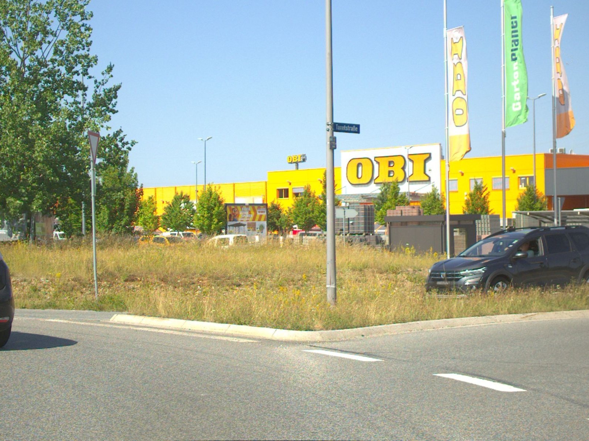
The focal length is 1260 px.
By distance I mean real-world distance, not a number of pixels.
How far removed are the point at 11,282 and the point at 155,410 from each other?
16.0 feet

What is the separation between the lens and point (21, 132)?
40.3m

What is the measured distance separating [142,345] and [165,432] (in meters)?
6.67

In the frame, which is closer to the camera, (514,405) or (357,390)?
(514,405)

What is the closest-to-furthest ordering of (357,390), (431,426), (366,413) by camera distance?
(431,426), (366,413), (357,390)

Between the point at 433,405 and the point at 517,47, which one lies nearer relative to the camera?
the point at 433,405

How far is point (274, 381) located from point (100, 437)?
10.5 ft

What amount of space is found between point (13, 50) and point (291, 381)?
31.7m

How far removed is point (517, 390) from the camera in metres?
11.0

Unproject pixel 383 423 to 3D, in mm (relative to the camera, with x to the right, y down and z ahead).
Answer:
(642, 1458, 9144)

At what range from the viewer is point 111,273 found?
1176 inches

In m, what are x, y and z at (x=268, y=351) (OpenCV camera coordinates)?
(-0.31, 1.51, 14.57)

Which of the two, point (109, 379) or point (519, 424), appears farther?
point (109, 379)

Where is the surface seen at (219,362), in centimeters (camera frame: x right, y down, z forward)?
(-79, 148, 1324)

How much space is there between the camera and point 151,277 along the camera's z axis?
29987mm

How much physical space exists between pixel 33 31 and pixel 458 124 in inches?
578

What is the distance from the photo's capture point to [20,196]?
4005 centimetres

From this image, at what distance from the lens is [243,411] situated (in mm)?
9685

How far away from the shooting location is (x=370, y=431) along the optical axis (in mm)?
8846

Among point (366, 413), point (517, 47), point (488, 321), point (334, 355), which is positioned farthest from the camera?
point (517, 47)

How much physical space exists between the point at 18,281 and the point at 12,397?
3618 mm

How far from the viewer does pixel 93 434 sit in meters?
8.60

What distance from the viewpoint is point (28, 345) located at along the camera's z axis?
1449cm
